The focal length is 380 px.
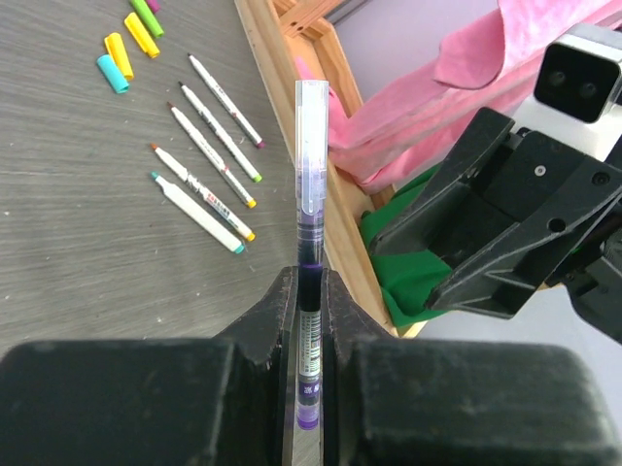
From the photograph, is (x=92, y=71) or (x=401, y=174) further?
(x=401, y=174)

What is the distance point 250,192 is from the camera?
43.6 centimetres

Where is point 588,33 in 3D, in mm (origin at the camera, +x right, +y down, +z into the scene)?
(153, -111, 208)

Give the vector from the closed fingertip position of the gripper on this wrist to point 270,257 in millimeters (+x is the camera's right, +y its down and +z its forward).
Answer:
(-43, 9, 278)

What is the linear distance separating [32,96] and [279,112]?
0.318 meters

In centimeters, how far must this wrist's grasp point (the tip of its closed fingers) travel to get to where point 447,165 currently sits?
13.4

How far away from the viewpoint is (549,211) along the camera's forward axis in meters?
0.200

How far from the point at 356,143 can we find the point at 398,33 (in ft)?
1.295

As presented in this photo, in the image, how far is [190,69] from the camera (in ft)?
1.387

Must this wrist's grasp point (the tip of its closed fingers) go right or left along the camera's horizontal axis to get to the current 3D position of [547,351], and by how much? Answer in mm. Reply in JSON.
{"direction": "right", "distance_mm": 24}

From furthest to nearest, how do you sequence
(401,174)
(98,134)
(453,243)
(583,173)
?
(401,174)
(98,134)
(453,243)
(583,173)

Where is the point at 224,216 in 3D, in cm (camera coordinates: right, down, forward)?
(-8.6, -1.8, 38.1)

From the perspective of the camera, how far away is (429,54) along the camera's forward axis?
715mm

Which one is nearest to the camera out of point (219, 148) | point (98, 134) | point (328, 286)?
point (328, 286)

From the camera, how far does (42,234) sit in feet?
0.805

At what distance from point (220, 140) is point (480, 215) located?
291 mm

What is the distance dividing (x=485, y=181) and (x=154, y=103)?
30.3 cm

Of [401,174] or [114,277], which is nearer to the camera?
[114,277]

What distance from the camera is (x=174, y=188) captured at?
33.6cm

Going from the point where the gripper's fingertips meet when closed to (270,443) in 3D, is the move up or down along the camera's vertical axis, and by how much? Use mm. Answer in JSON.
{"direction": "down", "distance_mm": 24}

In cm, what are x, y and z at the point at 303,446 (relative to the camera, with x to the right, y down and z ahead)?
(-0.8, 20.8, 37.2)

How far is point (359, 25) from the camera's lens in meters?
0.776

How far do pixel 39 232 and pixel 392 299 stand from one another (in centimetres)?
38.8

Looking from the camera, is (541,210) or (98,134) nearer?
(541,210)

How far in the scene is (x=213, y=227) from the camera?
0.361 metres

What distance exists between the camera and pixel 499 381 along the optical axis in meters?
0.032

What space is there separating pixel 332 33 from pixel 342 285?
2.356ft
